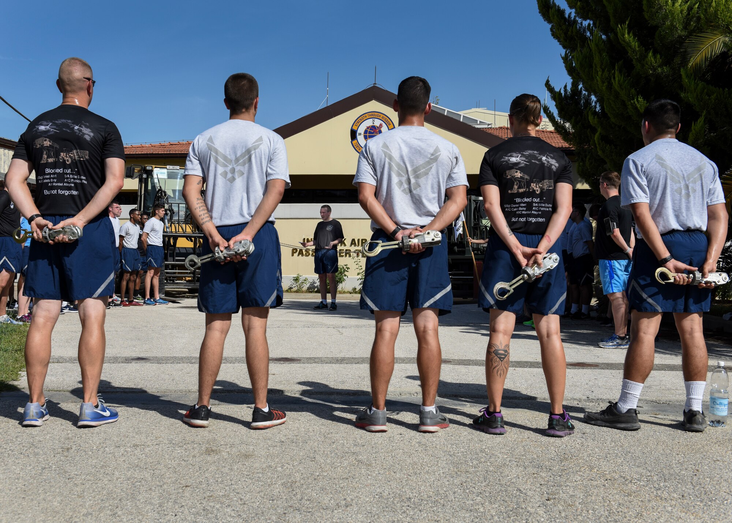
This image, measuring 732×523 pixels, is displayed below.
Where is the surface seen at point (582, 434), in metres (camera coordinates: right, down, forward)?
(1.22, 0.97, 3.68)

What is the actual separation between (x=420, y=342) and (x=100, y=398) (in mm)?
2012

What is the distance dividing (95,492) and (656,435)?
2911mm

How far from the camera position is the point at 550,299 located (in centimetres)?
373

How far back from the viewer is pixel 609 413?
12.7ft

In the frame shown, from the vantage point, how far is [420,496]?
268 centimetres

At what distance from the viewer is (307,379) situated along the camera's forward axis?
207 inches

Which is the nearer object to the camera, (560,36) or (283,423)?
(283,423)

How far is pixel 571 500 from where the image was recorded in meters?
2.67

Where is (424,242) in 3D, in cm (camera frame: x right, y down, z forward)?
(33, -10, 368)

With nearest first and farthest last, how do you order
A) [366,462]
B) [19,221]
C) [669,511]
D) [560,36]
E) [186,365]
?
[669,511], [366,462], [186,365], [19,221], [560,36]

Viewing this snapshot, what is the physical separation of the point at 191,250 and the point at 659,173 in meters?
13.2

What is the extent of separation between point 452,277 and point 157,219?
7395mm

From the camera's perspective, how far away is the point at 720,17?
25.3ft

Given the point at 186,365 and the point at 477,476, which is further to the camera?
the point at 186,365

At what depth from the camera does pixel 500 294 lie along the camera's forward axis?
374 cm

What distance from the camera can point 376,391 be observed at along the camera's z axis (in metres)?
3.73

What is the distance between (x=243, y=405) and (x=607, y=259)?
4748mm

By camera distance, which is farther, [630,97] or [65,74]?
[630,97]

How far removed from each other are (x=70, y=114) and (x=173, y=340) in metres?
3.96

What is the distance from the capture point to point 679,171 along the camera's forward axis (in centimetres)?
388

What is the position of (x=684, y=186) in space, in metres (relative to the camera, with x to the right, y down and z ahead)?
(1.88, -0.45, 3.88)

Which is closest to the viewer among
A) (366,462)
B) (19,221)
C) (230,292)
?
(366,462)
